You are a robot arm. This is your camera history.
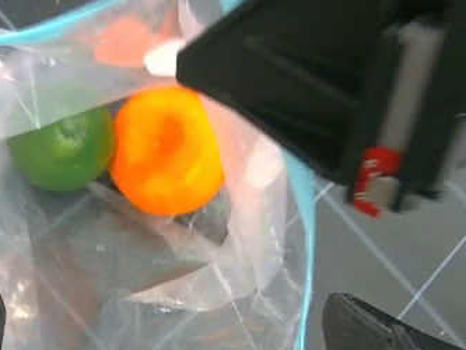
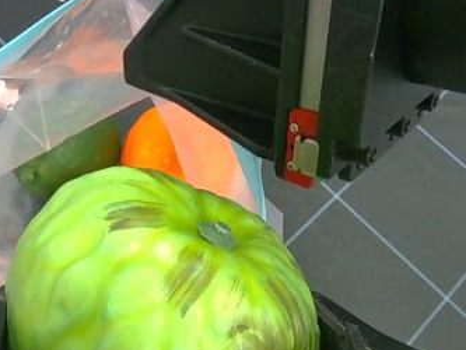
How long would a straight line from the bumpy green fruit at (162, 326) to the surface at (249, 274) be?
approx 2.1 centimetres

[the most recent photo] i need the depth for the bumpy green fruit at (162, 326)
It's about 9.4 centimetres away.

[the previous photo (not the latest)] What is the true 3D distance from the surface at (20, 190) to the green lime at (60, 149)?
Estimated: 6.1 centimetres.

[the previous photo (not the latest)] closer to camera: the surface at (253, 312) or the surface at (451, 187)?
The closer one is the surface at (253, 312).

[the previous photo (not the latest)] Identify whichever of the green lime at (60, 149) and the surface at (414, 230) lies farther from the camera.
the surface at (414, 230)

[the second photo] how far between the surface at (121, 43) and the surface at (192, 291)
Somewhere around 13.7 centimetres.

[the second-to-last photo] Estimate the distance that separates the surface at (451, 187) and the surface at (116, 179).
Looks like 29.4 centimetres.

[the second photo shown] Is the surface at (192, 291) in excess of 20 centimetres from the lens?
No

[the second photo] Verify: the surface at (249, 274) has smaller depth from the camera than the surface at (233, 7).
Yes

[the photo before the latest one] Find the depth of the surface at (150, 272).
The camera is 36.7 centimetres from the surface at (150, 272).

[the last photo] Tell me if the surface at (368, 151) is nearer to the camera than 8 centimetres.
No

